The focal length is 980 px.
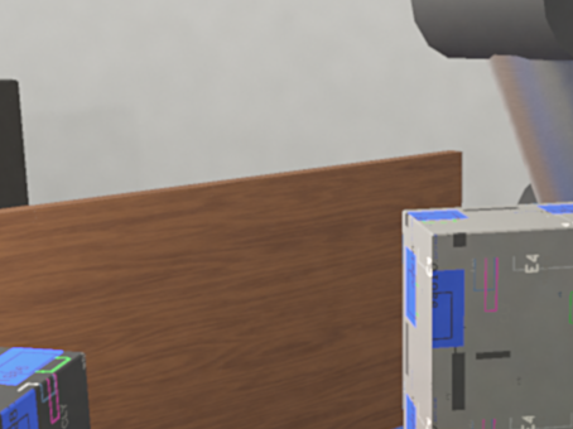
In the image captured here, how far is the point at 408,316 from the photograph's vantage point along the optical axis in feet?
1.756

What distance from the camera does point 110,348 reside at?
92.9 centimetres

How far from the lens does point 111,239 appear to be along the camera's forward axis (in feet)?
2.996

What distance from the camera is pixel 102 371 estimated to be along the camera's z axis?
928 millimetres

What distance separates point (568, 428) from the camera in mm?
503

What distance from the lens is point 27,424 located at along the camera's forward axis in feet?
1.192

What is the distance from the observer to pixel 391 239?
1109 mm
